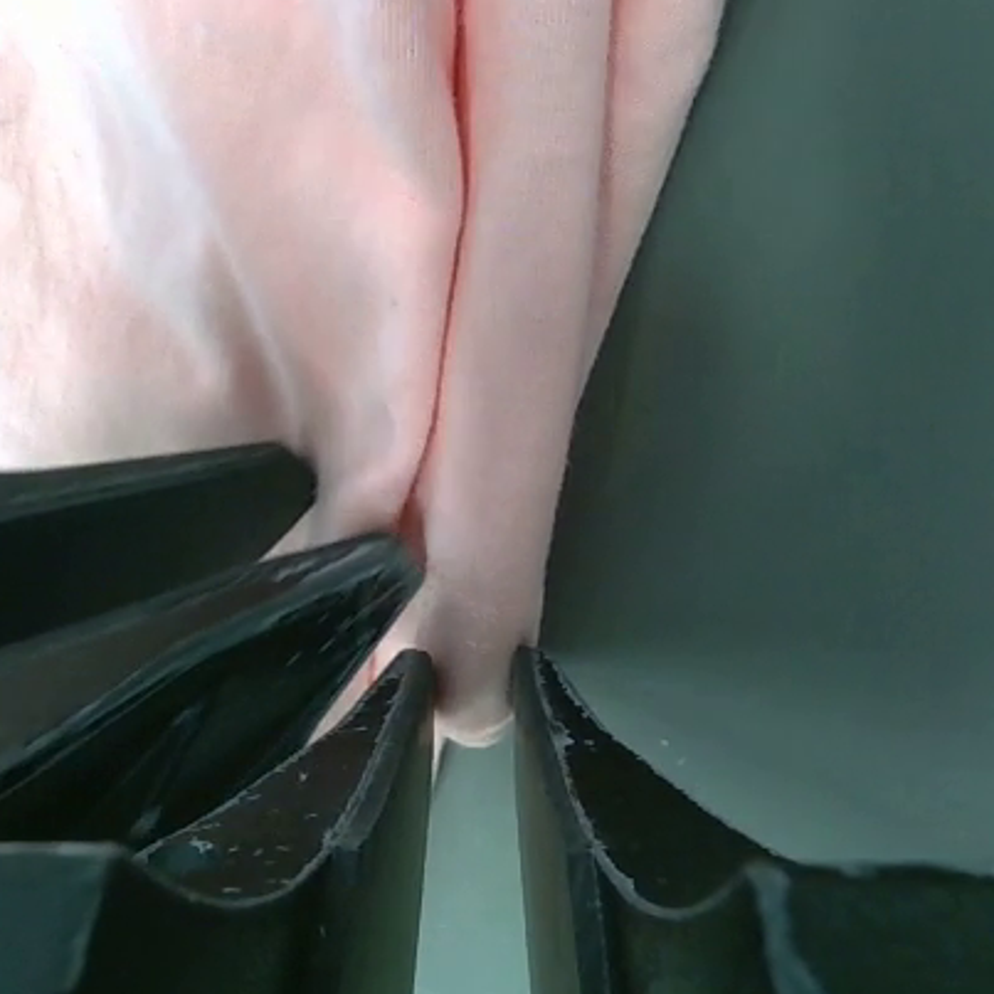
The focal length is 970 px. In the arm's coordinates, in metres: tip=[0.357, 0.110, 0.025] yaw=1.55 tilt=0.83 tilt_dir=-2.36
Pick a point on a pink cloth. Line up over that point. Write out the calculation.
Pink cloth: at (307, 193)
Going straight down, the gripper lands at: (471, 672)
Offset right in the picture ≈ -0.020 m
Offset up in the picture ≈ 0.070 m
Picture right, in the arm's axes = (cos(yaw), sin(yaw)) = (cos(1.55), sin(1.55)) = (0.021, 1.000)
Picture up, in the arm's axes = (-sin(yaw), cos(yaw)) = (-1.000, 0.021)
Move = offset right * picture right + offset up * picture up = -0.020 * (0.021, 1.000) + 0.070 * (-1.000, 0.021) = (-0.070, -0.019) m
New position = tip + move = (0.357, 0.110) + (-0.070, -0.019) = (0.287, 0.091) m
Distance to move = sqrt((-0.070)^2 + (-0.019)^2) = 0.073 m
Lined up before moving (within 0.02 m)? 0.073 >= 0.02, so no
